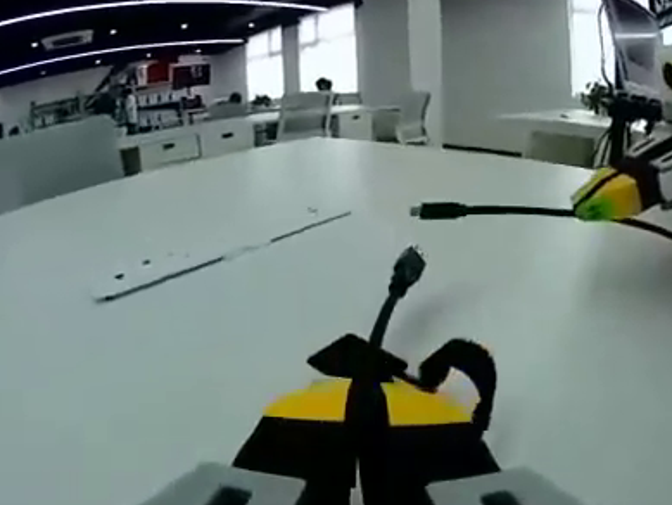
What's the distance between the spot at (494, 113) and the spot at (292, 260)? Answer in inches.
approx 195.1 inches
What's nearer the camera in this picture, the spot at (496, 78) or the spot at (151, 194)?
The spot at (151, 194), by the look of it.
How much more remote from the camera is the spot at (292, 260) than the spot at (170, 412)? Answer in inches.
About 6.2 inches.
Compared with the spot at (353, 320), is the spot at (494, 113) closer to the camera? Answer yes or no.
no
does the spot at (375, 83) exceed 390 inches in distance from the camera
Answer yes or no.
no
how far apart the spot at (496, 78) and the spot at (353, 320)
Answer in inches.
They're about 198.6 inches apart.
